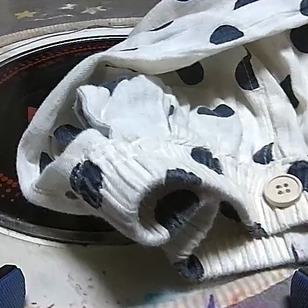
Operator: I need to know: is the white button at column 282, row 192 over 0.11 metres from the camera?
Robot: Yes
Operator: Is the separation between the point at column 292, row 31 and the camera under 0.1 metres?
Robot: No
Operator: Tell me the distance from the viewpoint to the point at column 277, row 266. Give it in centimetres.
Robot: Looks like 16.4 centimetres.
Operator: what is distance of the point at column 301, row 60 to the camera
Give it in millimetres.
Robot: Depth: 241 millimetres.
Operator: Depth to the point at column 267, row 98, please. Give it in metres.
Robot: Estimated at 0.229 metres.
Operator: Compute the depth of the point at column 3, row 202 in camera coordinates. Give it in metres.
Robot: Somewhere near 0.193 metres.
